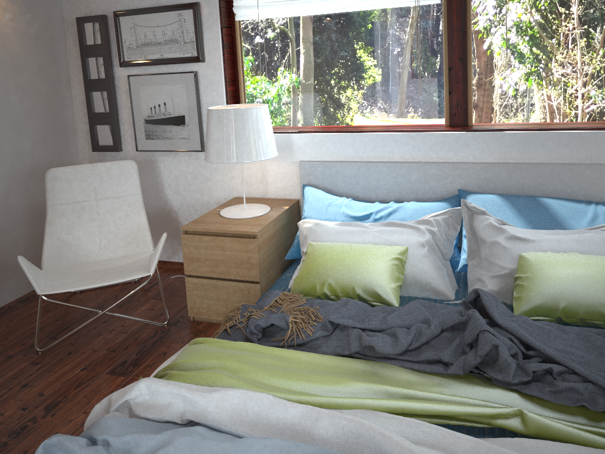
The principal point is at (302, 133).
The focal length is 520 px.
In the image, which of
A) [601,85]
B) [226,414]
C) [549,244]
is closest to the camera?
[226,414]

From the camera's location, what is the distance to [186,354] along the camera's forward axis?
1.68m

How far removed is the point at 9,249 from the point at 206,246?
135cm

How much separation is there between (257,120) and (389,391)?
1.53m

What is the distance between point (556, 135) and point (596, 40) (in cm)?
52

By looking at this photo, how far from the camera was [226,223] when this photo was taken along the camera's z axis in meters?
2.66

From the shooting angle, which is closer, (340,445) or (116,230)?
(340,445)

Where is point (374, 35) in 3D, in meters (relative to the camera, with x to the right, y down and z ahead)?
(0.41, -0.56, 2.94)

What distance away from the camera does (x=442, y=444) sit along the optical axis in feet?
4.21

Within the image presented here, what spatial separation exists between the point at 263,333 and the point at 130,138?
1.98 metres

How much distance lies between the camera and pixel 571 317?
6.08 ft

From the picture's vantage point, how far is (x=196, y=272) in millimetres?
2643

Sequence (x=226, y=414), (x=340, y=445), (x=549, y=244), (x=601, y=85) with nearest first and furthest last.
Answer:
1. (x=340, y=445)
2. (x=226, y=414)
3. (x=549, y=244)
4. (x=601, y=85)

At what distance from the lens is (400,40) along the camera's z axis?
2.90m

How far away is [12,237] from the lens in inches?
122

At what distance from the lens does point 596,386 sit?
1348 millimetres

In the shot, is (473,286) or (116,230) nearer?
(473,286)

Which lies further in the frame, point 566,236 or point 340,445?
point 566,236

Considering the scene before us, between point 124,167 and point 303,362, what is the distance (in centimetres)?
187

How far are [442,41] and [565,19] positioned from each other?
23.9 inches

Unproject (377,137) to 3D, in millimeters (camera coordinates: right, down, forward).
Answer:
(417, 22, 2878)

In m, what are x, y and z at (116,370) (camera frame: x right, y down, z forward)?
(-0.83, 1.06, 2.29)

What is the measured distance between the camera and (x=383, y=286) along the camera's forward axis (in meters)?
2.08
